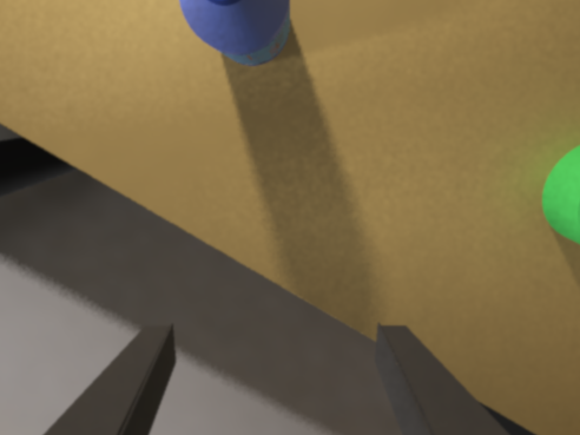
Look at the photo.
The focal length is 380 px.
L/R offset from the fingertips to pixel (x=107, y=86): Left: 157mm
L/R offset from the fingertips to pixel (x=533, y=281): Right: 270mm
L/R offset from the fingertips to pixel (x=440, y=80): Right: 150mm
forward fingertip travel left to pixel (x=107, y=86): 274mm
